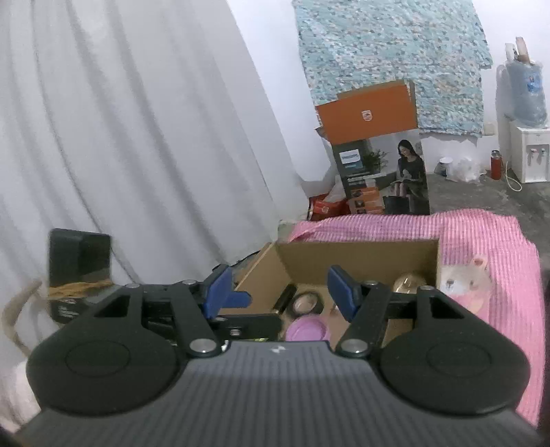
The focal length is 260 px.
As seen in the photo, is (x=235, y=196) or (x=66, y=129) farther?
(x=235, y=196)

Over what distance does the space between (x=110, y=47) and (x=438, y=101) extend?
2.005 metres

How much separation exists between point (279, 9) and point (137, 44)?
114.4 centimetres

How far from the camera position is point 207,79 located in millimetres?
1374

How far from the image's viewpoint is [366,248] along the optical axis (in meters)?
0.425

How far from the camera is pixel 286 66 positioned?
5.279ft

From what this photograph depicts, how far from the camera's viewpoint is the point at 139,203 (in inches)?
45.15

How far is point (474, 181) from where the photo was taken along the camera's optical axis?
134.8 centimetres

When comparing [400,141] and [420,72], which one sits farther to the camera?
[420,72]

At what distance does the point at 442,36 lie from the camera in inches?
43.31

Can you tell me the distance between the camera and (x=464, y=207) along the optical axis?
1.205 metres

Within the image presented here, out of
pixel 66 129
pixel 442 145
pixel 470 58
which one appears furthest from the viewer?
pixel 442 145

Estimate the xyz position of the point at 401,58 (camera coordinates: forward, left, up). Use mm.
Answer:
(1355, -821, 1035)

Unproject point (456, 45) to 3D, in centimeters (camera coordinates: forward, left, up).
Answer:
(108.0, -113.5, 107.1)

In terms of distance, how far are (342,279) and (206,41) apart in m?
1.681

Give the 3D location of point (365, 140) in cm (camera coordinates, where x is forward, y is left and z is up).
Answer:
(115.7, -41.4, 34.8)

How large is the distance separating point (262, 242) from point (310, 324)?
124.3cm

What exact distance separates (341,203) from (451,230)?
107.9 centimetres

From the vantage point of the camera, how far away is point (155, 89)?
1.157 meters

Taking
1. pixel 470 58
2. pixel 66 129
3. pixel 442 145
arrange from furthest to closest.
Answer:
pixel 442 145 > pixel 470 58 > pixel 66 129

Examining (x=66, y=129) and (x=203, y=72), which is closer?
(x=66, y=129)

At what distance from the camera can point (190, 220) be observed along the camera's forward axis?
4.522ft

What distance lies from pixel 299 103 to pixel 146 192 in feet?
3.908
